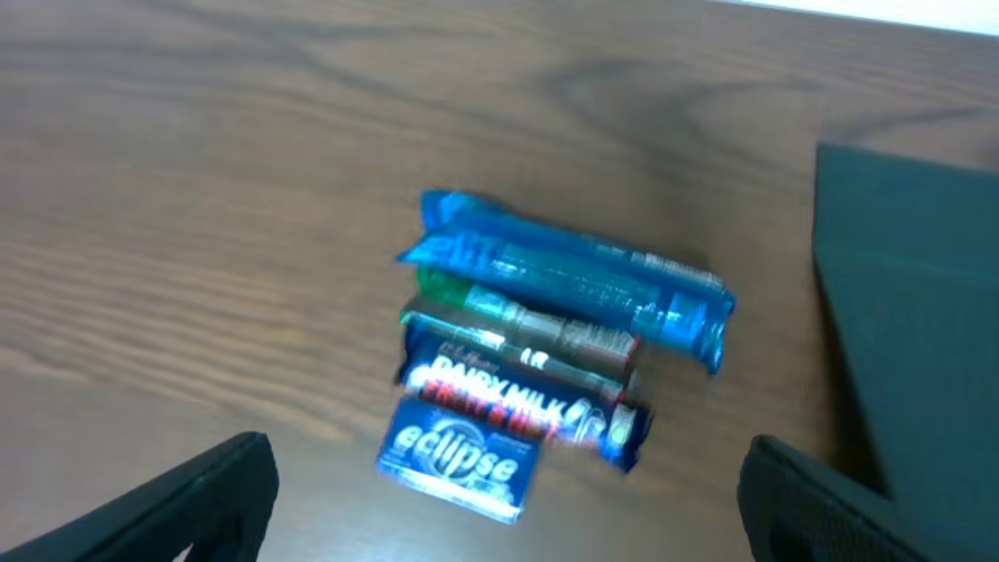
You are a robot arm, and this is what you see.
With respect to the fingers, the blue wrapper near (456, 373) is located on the left.
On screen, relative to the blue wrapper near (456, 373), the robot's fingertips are lower.
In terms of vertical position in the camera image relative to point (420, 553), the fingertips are further up.
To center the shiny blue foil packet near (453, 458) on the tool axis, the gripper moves 25 mm left and 122 mm down.
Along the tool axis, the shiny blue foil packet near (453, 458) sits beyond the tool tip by 120 mm.
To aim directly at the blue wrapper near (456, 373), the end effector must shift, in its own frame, down.
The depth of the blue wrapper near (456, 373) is 273 mm.
